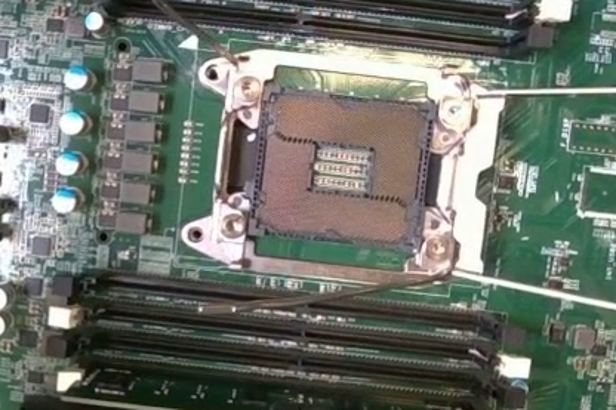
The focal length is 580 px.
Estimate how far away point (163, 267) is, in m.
0.207
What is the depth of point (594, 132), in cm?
20.2
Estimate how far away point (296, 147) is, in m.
0.202
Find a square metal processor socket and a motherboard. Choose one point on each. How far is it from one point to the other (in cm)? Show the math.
Square metal processor socket: pixel (342, 160), depth ≈ 20.3 cm
Motherboard: pixel (382, 167), depth ≈ 20.2 cm
Difference across the image ≈ 1.4 cm
Depth difference = 20.3 - 20.2 = 0.1 cm
Straight-line distance = √(difference across the image² + depth difference²) = √(1.4² + 0.1²) = 1.4 cm
